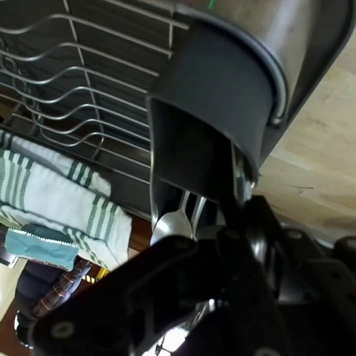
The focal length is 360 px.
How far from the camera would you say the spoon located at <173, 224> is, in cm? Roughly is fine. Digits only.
31
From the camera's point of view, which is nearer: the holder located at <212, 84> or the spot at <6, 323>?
holder located at <212, 84>
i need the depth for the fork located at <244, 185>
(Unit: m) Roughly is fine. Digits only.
0.17
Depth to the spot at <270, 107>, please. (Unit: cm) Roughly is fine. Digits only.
17
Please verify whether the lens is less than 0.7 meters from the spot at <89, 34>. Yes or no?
yes
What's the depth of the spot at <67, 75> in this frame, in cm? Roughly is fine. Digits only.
36
